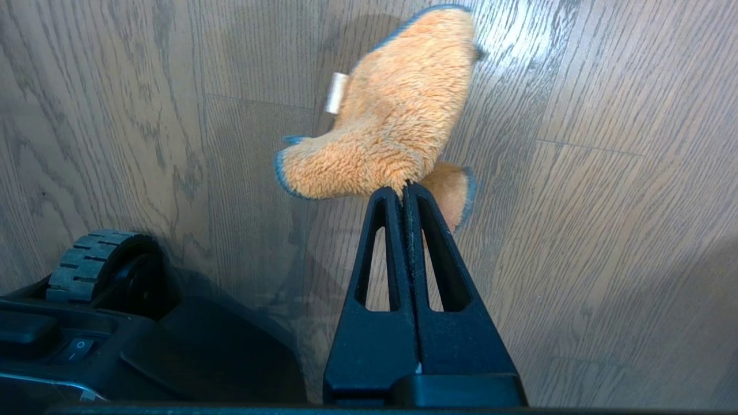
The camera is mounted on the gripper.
1. Can you tell how far the surface at (137, 146) is from the camera?
A) 32.9 centimeters
B) 48.0 centimeters
C) 69.9 centimeters
B
2. need distance the surface at (137, 146) to the surface at (271, 223)
A) 72.6 centimeters
B) 37.9 centimeters
C) 19.8 centimeters
C
3. need distance the surface at (218, 48) to the surface at (70, 138)
A) 24.2 centimeters
B) 13.2 centimeters
C) 44.5 centimeters
A
4. Is the surface at (218, 48) further back in the scene than the surface at (234, 327)?
A) Yes
B) No
B
5. is the surface at (132, 261) closer than 30 centimeters to the camera
A) No
B) Yes
A
